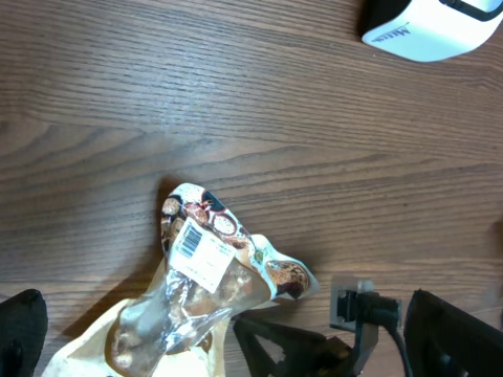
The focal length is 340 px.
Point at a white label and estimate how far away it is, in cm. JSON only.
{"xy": [201, 256], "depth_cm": 25.8}
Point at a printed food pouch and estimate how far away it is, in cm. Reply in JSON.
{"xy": [230, 272], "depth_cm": 26.7}
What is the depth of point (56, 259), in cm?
26.5
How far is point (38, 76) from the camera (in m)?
0.230
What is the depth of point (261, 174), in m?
0.304
